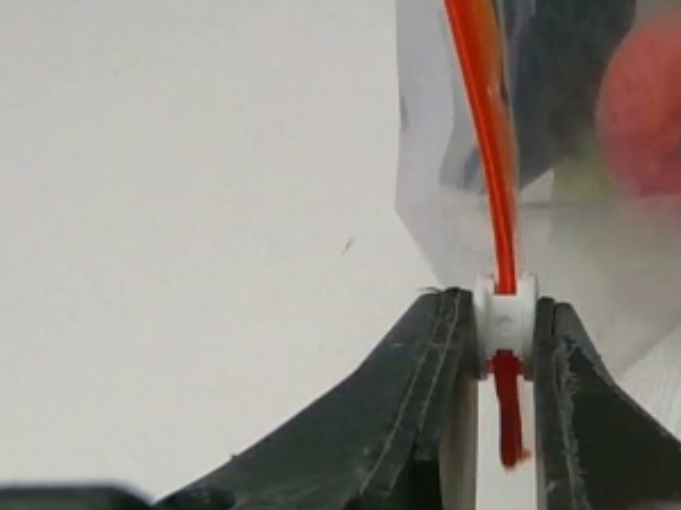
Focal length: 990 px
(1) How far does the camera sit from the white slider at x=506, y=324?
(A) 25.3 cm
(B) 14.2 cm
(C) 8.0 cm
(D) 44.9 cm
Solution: B
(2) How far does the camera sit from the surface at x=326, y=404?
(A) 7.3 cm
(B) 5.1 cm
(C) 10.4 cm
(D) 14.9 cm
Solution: C
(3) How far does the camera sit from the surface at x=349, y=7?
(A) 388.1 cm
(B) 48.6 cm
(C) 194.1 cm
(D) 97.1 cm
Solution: B
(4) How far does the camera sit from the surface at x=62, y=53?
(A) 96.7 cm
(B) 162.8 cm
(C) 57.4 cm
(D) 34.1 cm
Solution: C
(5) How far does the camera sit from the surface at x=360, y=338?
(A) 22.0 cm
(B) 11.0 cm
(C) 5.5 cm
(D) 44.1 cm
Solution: D
